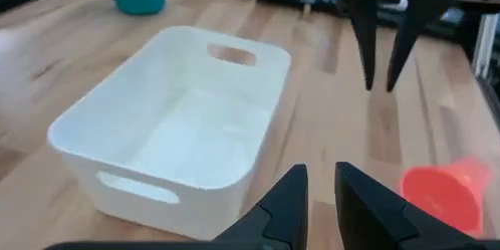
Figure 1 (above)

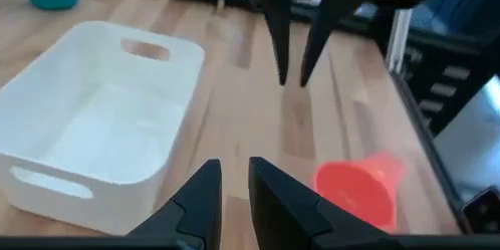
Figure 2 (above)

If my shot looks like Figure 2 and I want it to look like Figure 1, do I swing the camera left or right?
left

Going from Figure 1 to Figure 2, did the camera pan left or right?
right

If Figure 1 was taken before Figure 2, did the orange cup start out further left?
no

